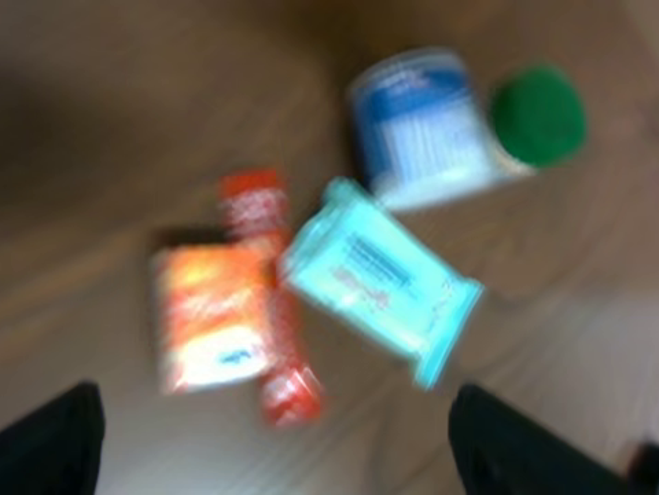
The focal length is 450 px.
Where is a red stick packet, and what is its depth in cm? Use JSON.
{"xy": [253, 190], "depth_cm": 29.3}
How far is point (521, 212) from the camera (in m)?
0.382
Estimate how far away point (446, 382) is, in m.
0.323
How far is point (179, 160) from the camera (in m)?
0.282
